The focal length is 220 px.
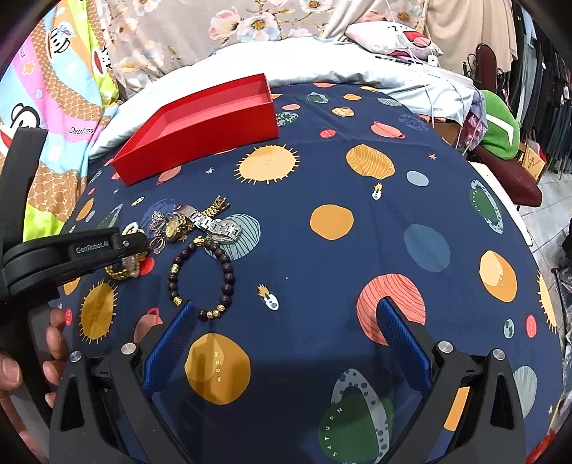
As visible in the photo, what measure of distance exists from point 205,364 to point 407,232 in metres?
0.171

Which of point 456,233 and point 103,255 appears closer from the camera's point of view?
point 103,255

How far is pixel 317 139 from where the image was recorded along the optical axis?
0.243 meters

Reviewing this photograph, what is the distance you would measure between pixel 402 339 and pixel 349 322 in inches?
1.78

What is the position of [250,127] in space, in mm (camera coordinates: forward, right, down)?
(237, -44, -134)

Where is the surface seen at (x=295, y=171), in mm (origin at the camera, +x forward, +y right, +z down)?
(212, 8, -68)

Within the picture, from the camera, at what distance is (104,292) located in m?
0.160

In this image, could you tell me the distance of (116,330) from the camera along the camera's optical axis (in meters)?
0.135

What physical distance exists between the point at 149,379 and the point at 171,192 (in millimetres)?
221

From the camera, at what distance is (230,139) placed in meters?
0.245

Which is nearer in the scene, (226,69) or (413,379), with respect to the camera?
(413,379)

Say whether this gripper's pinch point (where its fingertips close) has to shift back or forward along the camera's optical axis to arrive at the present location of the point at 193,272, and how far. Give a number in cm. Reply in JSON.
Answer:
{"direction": "forward", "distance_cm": 3.2}

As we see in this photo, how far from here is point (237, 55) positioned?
756mm

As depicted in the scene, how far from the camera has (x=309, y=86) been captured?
374 mm

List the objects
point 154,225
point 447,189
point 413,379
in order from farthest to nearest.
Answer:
point 154,225, point 447,189, point 413,379

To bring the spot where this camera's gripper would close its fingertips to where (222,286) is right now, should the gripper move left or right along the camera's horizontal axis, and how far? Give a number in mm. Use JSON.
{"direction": "left", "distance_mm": 45}

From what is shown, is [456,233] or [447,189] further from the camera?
[447,189]

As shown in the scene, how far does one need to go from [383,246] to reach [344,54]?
31.91 inches

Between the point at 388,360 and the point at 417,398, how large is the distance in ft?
0.108

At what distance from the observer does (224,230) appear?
0.171 m

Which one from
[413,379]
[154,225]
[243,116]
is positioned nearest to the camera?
[413,379]

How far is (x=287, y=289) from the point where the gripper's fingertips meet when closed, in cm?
1.4

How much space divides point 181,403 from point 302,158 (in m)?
0.243

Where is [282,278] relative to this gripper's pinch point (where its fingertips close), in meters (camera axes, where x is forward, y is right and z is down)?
(0.018, -0.005, -0.011)

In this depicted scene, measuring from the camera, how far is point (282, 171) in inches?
8.44

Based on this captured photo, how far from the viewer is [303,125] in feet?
0.886

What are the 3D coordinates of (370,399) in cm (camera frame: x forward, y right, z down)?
(9.3, 4.6, 8.8)
